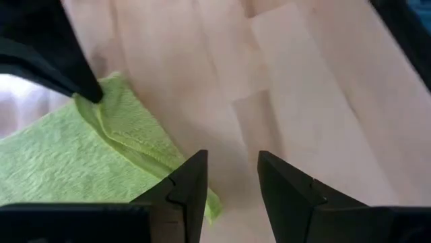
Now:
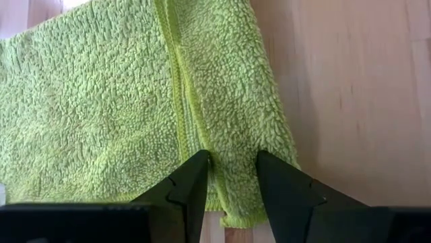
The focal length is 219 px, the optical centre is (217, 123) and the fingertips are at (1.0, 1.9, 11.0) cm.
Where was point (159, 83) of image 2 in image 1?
[94, 168]
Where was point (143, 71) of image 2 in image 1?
[80, 162]
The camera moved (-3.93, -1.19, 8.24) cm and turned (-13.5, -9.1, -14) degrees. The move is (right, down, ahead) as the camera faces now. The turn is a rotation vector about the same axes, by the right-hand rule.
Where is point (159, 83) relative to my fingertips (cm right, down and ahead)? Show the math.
In image 1: (94, 168)
Lens distortion: small, but there's too little parallax to triangulate reliably
Depth by eye ≈ 13.2 cm
Right of the camera = (x − centre x) × depth / focal length = (159 − 217) × 13.2 / 219 = -3.5 cm
Down from the camera = (y − centre y) × depth / focal length = (83 − 123) × 13.2 / 219 = -2.4 cm
From the fingertips = (right, down, depth) − fingertips = (-3.5, -2.4, 13.2) − (1.0, 1.9, 11.0) = (-4.5, -4.3, 2.2) cm
Between the fingers? no
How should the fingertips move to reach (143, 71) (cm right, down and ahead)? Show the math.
In image 1: (80, 162)
Lens distortion: small, but there's too little parallax to triangulate reliably
Depth by eye ≈ 13.5 cm
Right of the camera = (x − centre x) × depth / focal length = (143 − 217) × 13.5 / 219 = -4.6 cm
Down from the camera = (y − centre y) × depth / focal length = (71 − 123) × 13.5 / 219 = -3.2 cm
From the fingertips = (right, down, depth) − fingertips = (-4.6, -3.2, 13.5) − (1.0, 1.9, 11.0) = (-5.6, -5.1, 2.5) cm
Between the fingers? no
